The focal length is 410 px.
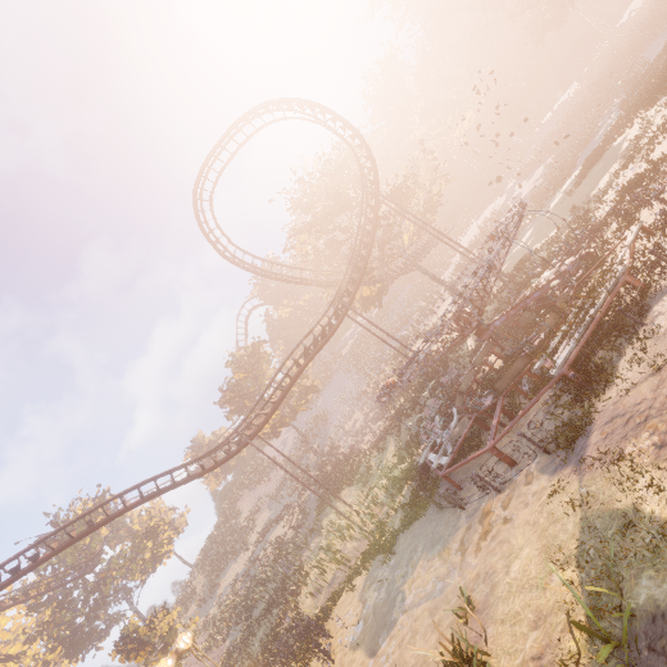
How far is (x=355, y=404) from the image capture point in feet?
158

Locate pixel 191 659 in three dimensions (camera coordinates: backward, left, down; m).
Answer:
(-38.92, 13.36, 30.83)

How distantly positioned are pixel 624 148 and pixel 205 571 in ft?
208

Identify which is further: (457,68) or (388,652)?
(457,68)

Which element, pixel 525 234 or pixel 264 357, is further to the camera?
pixel 264 357

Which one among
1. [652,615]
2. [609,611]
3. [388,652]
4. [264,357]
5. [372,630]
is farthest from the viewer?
[264,357]

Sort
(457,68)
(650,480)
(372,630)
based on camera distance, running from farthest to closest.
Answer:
(457,68)
(372,630)
(650,480)

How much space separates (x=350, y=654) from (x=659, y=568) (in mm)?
12015

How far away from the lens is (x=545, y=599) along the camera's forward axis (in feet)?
23.9

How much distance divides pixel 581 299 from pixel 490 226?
41228mm

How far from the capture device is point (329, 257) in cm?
4151

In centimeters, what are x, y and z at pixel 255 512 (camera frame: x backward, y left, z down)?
(-5545, 1043, 2413)

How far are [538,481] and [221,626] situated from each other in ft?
119

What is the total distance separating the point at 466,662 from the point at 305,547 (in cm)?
2658

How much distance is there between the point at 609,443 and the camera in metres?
8.33

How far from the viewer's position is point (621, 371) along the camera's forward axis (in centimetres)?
961

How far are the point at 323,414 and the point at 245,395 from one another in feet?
53.4

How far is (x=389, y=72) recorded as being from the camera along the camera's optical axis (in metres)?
61.2

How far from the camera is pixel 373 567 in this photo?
17992mm

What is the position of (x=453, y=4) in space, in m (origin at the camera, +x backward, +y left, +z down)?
(-54.99, -16.15, -44.22)

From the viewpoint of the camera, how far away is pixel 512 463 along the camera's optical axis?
12.1 metres

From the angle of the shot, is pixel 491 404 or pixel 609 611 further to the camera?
pixel 491 404

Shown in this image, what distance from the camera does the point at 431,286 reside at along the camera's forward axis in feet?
182
